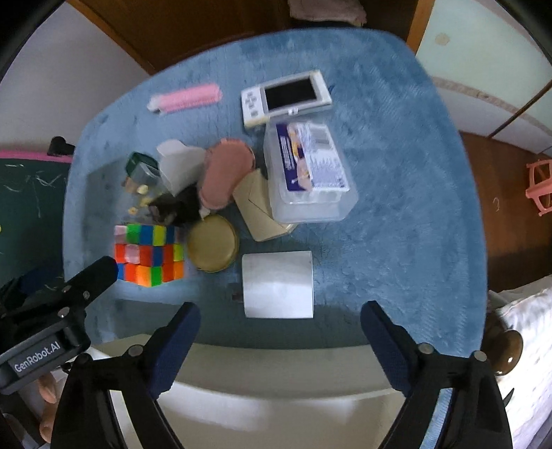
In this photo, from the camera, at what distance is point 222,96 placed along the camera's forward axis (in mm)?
227

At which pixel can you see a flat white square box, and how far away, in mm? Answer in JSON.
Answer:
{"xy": [278, 284], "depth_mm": 157}

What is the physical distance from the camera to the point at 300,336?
6.88 inches

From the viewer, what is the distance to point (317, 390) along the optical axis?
95 mm

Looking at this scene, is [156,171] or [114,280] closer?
[114,280]

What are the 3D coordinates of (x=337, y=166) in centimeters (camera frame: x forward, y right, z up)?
(14.9, 4.4, 4.2)

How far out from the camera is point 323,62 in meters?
0.209

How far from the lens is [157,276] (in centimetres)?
16.4

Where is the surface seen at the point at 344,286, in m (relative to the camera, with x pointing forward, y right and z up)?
(0.174, 0.058, -0.052)

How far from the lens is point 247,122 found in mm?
195

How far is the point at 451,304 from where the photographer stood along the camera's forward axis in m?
0.148

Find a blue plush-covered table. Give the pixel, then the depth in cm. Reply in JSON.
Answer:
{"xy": [401, 171], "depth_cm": 17.7}

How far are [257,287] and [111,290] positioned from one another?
22.5cm

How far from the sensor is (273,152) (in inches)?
6.10

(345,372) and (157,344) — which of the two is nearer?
(157,344)

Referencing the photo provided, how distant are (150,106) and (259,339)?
1.011ft

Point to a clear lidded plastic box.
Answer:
[309, 171]

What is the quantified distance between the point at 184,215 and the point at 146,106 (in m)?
0.227

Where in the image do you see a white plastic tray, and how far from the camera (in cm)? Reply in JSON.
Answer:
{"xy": [278, 389], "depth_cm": 10.0}

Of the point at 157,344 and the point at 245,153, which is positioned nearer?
the point at 157,344

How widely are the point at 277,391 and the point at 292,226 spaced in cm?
12.0
